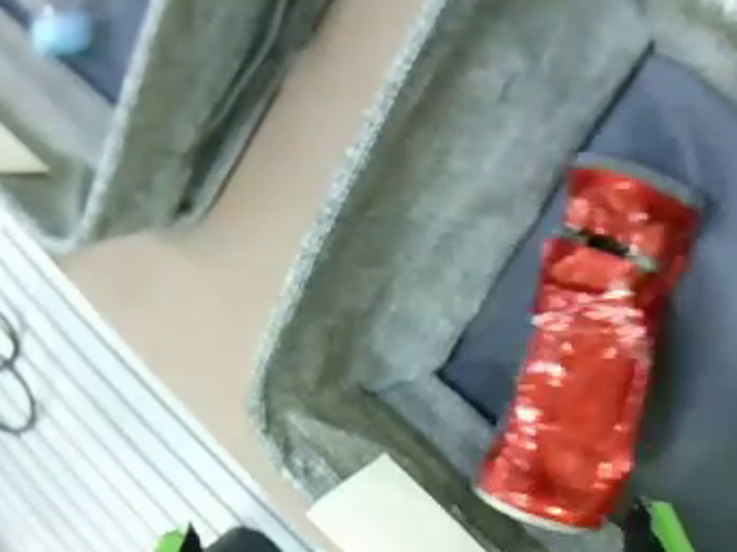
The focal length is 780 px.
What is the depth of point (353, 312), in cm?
32.4
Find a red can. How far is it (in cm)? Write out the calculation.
Pixel: (594, 349)
Endpoints: (528, 333), (655, 369)
Apparent span = √((655 - 528)² + (369 - 333)²) = 132 px
True span ≈ 4.5 cm
Depth = focal length · true span / apparent span = 780 · 4.5 / 132 = 26.6 cm
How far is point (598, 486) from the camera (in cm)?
26.2
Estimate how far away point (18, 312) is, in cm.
68.6
